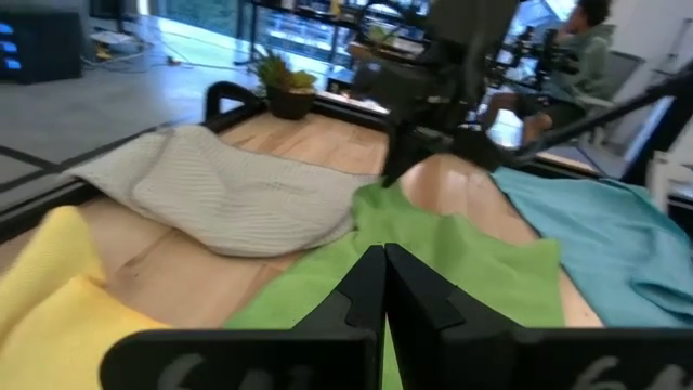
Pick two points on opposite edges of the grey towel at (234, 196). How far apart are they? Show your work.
Real size ≈ 28.4 cm
Edges: (100, 158), (349, 230)
Size in pixels = √((349 − 100)² + (230 − 158)²) = 259 px
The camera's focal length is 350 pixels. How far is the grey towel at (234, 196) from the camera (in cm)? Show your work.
Distance = focal length × real size / size in pixels = 350 × 28.4 / 259 = 38.4 cm
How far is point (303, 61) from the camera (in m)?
3.835
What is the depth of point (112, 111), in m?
2.497
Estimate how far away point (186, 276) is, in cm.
29.7
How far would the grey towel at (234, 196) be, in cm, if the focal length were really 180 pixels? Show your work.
Distance = focal length × real size / size in pixels = 180 × 28.4 / 259 = 19.7 cm
